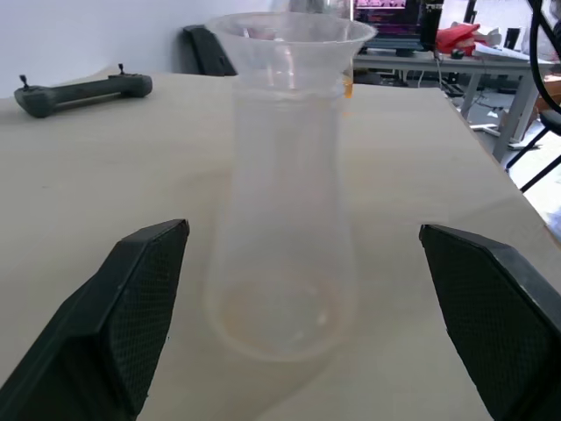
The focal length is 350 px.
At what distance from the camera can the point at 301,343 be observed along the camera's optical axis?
181 mm

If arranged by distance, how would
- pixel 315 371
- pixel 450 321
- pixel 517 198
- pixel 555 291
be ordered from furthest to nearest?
pixel 517 198
pixel 315 371
pixel 450 321
pixel 555 291

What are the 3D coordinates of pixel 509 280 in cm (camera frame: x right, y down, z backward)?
(4.4, 1.3, -6.5)

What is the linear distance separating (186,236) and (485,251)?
77 millimetres

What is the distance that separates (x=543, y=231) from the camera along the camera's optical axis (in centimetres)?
28.7

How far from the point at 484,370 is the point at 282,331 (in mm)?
127

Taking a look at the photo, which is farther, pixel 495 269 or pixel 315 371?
pixel 315 371

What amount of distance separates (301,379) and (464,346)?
0.103 meters

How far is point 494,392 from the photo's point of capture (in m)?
0.068

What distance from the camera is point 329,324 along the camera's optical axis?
193 mm

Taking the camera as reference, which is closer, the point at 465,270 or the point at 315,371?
the point at 465,270

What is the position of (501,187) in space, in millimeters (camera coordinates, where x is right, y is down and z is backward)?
(236, -24, -359)

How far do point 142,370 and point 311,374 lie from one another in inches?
4.61

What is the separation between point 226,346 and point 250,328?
0.017 m

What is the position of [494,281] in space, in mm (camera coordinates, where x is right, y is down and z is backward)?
(43, 14, -68)

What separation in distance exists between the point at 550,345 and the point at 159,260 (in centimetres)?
7.6

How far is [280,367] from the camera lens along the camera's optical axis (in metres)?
0.168

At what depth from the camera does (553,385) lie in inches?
2.23

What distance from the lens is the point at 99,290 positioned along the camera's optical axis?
0.202 feet

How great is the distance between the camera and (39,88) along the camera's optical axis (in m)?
0.539

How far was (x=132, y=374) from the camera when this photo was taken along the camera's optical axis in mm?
64

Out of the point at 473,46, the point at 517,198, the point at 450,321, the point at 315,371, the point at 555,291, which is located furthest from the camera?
the point at 473,46

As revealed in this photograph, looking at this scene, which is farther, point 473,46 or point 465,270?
point 473,46
